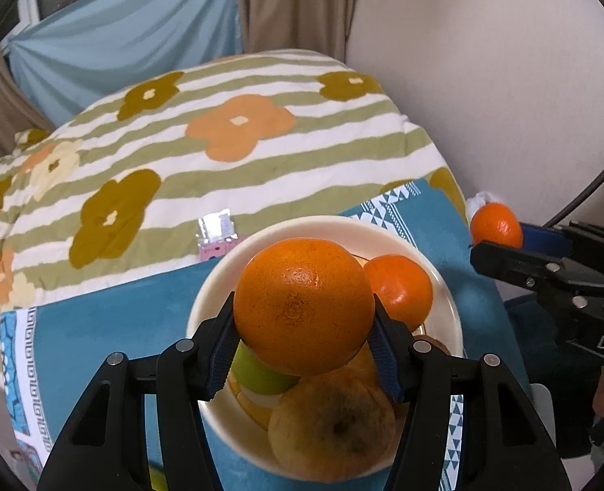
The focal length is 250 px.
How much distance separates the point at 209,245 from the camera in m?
0.425

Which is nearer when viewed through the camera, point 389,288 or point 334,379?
point 334,379

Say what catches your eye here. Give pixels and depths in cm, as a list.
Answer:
- yellowish apple (331, 428): 10.1 cm
- green fruit (257, 371): 13.3 cm
- small mandarin (402, 292): 15.1 cm
- cream bowl (306, 229): 20.0 cm

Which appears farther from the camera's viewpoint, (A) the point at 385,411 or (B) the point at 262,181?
(B) the point at 262,181

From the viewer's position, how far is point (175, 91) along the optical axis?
67.1cm

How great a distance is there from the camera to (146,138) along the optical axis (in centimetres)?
56.2

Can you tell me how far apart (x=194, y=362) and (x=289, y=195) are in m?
0.449

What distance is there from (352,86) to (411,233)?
67.4 centimetres

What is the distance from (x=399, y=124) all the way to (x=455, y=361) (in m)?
0.650

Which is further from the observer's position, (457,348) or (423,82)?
(423,82)

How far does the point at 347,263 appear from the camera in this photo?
0.302 feet

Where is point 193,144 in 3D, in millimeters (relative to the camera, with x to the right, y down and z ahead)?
(-275, -250, 549)

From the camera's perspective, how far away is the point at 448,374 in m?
0.058

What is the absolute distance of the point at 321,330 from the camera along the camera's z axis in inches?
3.13

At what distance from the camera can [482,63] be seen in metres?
0.419

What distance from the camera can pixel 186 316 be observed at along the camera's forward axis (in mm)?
193

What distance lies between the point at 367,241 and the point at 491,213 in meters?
0.109

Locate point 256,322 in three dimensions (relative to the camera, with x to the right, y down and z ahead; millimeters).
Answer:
(-15, 26, 82)
